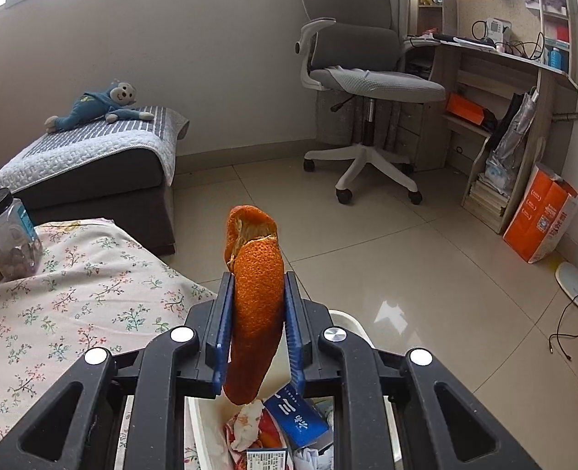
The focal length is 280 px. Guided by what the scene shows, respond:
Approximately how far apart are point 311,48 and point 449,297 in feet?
3.503

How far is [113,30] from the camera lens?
2.551ft

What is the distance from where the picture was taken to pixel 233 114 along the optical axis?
4.047 ft

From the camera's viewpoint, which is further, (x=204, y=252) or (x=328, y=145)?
(x=328, y=145)

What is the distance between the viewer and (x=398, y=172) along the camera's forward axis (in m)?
1.109

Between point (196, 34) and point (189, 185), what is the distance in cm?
69.1

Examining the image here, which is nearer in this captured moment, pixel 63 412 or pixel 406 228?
pixel 63 412

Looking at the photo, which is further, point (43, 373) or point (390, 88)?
point (390, 88)

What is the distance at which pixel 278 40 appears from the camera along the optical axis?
108.8cm

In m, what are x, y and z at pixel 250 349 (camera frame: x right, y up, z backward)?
(-0.013, -0.042, -0.097)

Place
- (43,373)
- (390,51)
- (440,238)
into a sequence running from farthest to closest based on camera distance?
1. (390,51)
2. (440,238)
3. (43,373)

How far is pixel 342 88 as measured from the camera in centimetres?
86.3

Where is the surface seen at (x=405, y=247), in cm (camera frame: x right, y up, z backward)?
(38.9, -4.8, -89.0)

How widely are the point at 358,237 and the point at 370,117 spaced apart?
1.846 ft

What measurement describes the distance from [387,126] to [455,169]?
20.04 inches

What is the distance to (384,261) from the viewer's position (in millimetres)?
836

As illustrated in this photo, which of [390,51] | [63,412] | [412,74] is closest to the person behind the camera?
[63,412]

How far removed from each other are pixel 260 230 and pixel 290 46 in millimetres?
1337

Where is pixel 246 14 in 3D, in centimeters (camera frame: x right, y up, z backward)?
(-16.5, 97.0, -96.7)

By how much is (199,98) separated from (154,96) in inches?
8.21

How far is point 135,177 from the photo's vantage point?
0.624m

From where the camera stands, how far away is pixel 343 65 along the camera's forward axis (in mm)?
1047

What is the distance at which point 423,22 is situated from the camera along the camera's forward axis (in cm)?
119.1
